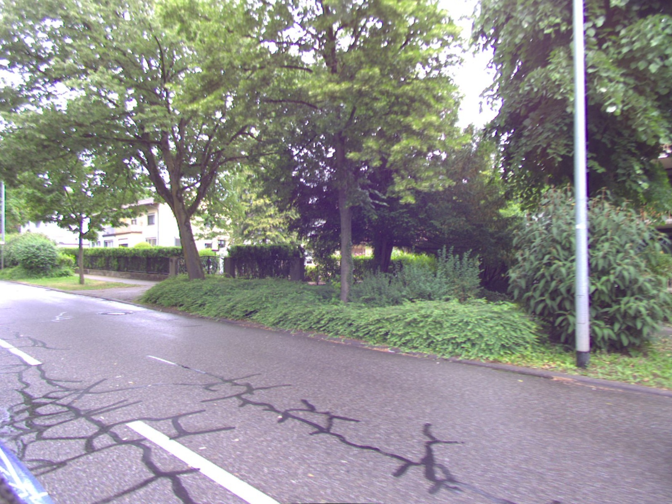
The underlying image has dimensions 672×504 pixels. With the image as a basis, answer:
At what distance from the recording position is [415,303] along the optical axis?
8.34 m

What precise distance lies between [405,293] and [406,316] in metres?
1.35

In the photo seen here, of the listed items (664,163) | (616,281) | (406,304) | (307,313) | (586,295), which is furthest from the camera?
(664,163)

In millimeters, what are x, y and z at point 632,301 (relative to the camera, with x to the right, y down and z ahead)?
(4556, 734, 6432)

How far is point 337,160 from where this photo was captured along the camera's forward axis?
11562mm

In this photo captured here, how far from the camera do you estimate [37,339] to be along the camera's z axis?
754 centimetres

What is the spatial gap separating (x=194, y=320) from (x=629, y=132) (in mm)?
11236

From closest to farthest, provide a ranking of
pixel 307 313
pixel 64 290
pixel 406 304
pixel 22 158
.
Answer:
pixel 406 304 < pixel 307 313 < pixel 22 158 < pixel 64 290

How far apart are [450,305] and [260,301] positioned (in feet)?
15.9

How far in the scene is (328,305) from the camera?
9.49m

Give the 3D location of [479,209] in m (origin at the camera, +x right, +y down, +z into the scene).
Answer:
(4.65, -1.33, 13.51)

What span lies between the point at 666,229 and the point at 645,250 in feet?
1.37

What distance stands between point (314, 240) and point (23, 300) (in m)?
10.5

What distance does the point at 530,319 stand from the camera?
712 centimetres

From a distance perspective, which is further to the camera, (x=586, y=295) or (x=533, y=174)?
(x=533, y=174)

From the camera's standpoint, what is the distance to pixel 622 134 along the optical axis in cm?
828

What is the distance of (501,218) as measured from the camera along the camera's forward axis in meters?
13.3

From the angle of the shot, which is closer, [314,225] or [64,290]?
[314,225]

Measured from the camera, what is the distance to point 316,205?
1442 centimetres

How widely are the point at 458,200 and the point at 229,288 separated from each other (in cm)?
896

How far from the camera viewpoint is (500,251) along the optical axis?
47.1ft

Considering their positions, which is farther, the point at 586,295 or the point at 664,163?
the point at 664,163

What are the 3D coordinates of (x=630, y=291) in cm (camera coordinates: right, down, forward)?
(472, 62, 670)
